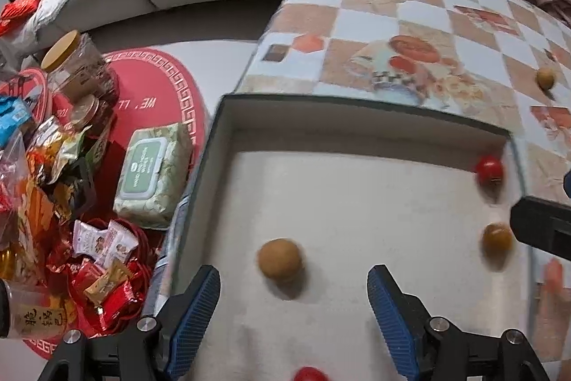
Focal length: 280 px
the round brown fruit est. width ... 2.5 cm
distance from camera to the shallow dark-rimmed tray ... 16.5 cm
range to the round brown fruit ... 14.1 cm
